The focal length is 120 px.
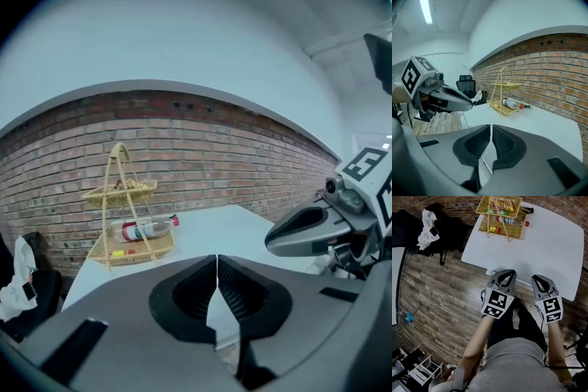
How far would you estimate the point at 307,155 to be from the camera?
920 mm

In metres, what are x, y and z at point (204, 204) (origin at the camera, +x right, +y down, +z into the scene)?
(0.054, 0.056, 0.721)

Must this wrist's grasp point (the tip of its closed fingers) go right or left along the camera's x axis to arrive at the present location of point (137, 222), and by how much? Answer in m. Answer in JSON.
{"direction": "left", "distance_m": 0.172}

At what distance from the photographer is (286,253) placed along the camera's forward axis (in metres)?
0.097

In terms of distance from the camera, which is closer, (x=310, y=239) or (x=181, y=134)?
(x=310, y=239)

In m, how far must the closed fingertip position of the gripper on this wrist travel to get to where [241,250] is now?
0.299

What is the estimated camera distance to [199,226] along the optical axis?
519 millimetres

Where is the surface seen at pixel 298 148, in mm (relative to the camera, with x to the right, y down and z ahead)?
(1031, -502, 855)

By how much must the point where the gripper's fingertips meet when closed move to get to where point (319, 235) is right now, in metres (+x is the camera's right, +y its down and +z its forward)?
(0.093, -0.016, -0.034)

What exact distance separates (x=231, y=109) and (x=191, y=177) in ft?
1.691

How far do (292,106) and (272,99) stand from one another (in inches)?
10.15

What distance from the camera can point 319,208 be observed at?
0.348ft

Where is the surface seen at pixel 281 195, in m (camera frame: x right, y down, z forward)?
(0.805, -0.007, 0.916)

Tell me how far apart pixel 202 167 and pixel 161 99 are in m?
0.439

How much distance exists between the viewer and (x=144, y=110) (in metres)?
0.511

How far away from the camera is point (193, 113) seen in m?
0.575

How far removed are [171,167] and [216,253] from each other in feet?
1.553

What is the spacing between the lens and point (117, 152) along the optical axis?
255 millimetres

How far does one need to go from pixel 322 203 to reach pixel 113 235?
21.80 inches

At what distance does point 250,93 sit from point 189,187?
2.175 ft

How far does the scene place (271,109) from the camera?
1.770 ft

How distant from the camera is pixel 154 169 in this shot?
0.597m

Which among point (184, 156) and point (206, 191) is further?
point (206, 191)

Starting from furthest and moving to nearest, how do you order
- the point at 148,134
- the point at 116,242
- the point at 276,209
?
1. the point at 276,209
2. the point at 148,134
3. the point at 116,242

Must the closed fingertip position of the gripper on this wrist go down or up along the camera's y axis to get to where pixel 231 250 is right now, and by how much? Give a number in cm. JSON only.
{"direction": "down", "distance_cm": 12.9}

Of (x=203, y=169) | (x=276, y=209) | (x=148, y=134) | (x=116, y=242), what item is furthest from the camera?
(x=276, y=209)

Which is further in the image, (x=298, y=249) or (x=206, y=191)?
(x=206, y=191)
